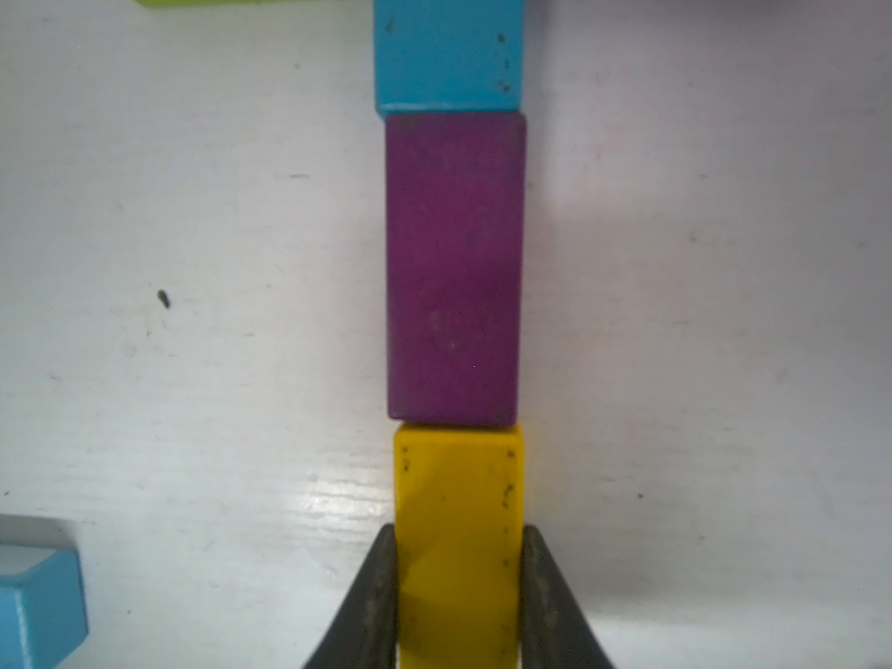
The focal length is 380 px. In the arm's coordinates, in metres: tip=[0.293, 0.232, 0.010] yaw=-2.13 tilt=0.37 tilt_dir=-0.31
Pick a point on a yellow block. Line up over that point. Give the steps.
Yellow block: at (459, 491)
Where the gripper would land: (457, 546)
Gap right in the image ≈ 0.002 m
Gap up in the image ≈ 0.020 m
Image right, in the arm's axes = (cos(yaw), sin(yaw)) = (cos(-2.13), sin(-2.13)) = (-0.531, -0.848)
Image up, in the arm's axes = (-sin(yaw), cos(yaw)) = (0.848, -0.531)
Move = gap right × image right + gap up × image up = 0.002 × (-0.531, -0.848) + 0.020 × (0.848, -0.531) = (0.016, -0.012) m
Target = tip + move = (0.293, 0.232) + (0.016, -0.012) = (0.309, 0.220) m
Length of the move = √(0.016² + (-0.012)²) = 0.02000 m
Lined up before the move (within 0.02 m)? 0.02000 ≥ 0.02, so no
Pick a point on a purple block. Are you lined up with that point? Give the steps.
Purple block: at (454, 266)
Where the gripper would land: (457, 546)
Gap right in the image ≈ 0.000 m
Gap up in the image ≈ 0.065 m
Image right, in the arm's axes = (cos(yaw), sin(yaw)) = (cos(-2.13), sin(-2.13)) = (-0.531, -0.848)
Image up, in the arm's axes = (-sin(yaw), cos(yaw)) = (0.848, -0.531)
Move = gap right × image right + gap up × image up = 0.000 × (-0.531, -0.848) + 0.065 × (0.848, -0.531) = (0.055, -0.035) m
Target = tip + move = (0.293, 0.232) + (0.055, -0.035) = (0.348, 0.197) m
Length of the move = √(0.055² + (-0.035)²) = 0.065 m
Lined up (within 0.02 m)? 0.065 ≥ 0.02, so no
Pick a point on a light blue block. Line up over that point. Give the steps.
Light blue block: at (448, 54)
Where the gripper would land: (457, 546)
Gap right in the image ≈ -0.002 m
Gap up in the image ≈ 0.103 m
Image right, in the arm's axes = (cos(yaw), sin(yaw)) = (cos(-2.13), sin(-2.13)) = (-0.531, -0.848)
Image up, in the arm's axes = (-sin(yaw), cos(yaw)) = (0.848, -0.531)
Move = gap right × image right + gap up × image up = -0.002 × (-0.531, -0.848) + 0.103 × (0.848, -0.531) = (0.088, -0.053) m
Target = tip + move = (0.293, 0.232) + (0.088, -0.053) = (0.381, 0.179) m
Length of the move = √(0.088² + (-0.053)²) = 0.103 m
Lined up before the move (within 0.02 m)? 0.103 ≥ 0.02, so no
